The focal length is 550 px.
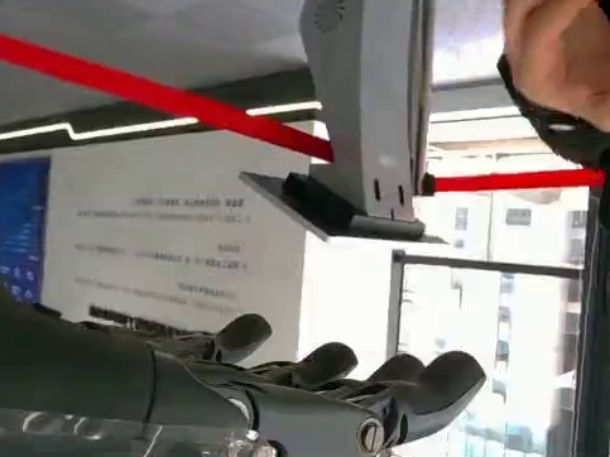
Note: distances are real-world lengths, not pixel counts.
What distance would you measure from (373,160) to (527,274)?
8.379ft

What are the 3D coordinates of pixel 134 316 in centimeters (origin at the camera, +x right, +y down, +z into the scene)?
(-130.9, 67.8, 425.9)

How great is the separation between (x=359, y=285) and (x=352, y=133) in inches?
97.89

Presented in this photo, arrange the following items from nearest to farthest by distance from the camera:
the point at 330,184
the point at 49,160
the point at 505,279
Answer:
the point at 330,184
the point at 505,279
the point at 49,160

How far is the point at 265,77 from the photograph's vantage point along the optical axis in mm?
3495

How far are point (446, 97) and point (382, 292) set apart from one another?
138.8 cm

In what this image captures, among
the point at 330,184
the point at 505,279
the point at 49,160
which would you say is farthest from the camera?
the point at 49,160

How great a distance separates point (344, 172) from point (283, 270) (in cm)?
211.4

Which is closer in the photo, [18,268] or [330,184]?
[330,184]

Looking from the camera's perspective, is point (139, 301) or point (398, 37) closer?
point (398, 37)

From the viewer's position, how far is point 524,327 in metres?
3.40

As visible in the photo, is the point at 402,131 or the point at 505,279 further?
the point at 505,279

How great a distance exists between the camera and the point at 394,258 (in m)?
3.95

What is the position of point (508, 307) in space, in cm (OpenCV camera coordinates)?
(131.7, 51.0, 347.4)

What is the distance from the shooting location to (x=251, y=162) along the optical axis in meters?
3.53

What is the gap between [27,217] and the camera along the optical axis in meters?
5.57

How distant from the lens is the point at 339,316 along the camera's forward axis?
3.47 meters

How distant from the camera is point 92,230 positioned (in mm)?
4753

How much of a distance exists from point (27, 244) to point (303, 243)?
3.61 metres

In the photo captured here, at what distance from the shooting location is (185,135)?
4.00m

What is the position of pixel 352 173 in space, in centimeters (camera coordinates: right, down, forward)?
(10.8, -12.2, 121.3)

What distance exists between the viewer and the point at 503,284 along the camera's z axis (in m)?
3.51

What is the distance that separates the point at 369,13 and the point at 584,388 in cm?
259.1
